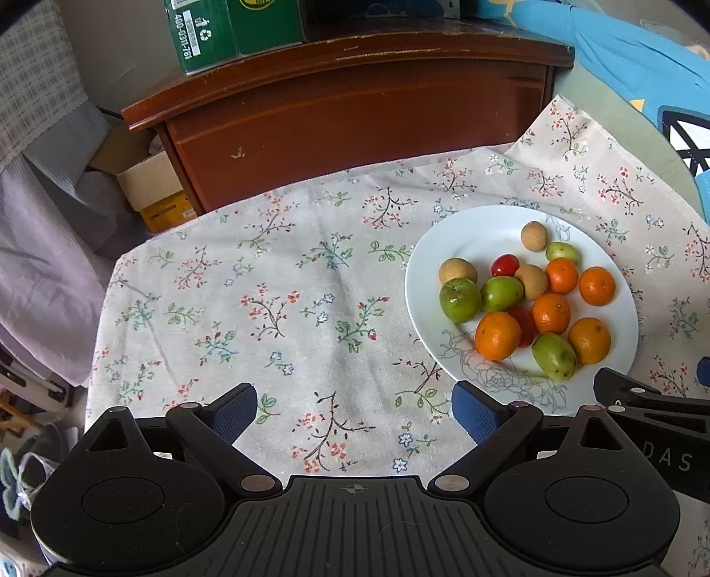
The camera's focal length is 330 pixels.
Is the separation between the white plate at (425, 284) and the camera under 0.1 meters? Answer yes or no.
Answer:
no
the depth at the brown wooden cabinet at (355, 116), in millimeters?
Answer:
299
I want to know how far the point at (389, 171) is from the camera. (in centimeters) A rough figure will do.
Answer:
35
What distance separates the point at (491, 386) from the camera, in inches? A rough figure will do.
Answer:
8
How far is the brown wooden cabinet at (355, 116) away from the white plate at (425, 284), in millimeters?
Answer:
191
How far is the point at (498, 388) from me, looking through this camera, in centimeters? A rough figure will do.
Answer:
20
